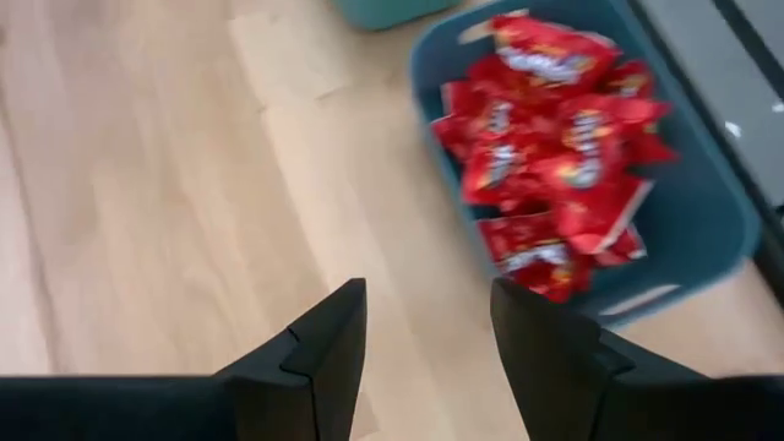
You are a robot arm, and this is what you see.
Horizontal alignment with the red candy near (557, 135) requires moving which way, left or right? Answer in JSON. Answer: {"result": "right"}
you need to point at the red candy near (557, 135) - up or down in your camera picture? Answer in JSON. Answer: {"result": "up"}
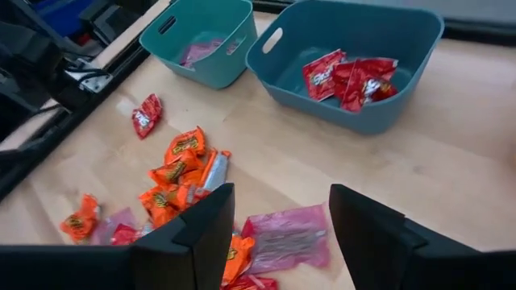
you need to point at the flat pinkish-mauve wrapper near (284, 240) - up or down in your camera picture? Answer in JSON. Answer: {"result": "down"}
